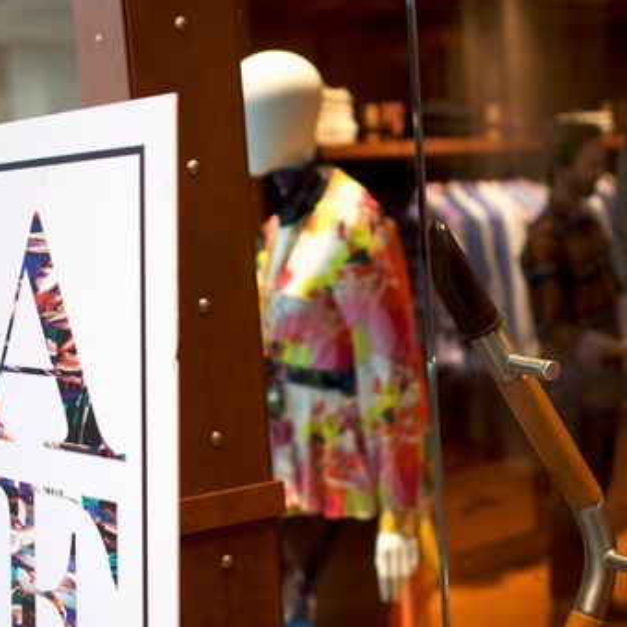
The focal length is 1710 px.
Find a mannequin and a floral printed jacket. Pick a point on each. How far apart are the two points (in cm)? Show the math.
Mannequin: pixel (343, 412), depth ≈ 363.6 cm
Floral printed jacket: pixel (342, 360), depth ≈ 360.1 cm
Gap in the image plane ≈ 10.9 cm
Depth gap = 363.6 − 360.1 = 3.5 cm
Total distance = √(gap in the image plane² + depth gap²) = √(10.9² + 3.5²) = 11.4 cm
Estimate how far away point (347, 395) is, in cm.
362.6
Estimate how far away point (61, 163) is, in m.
2.375
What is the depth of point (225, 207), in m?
2.612
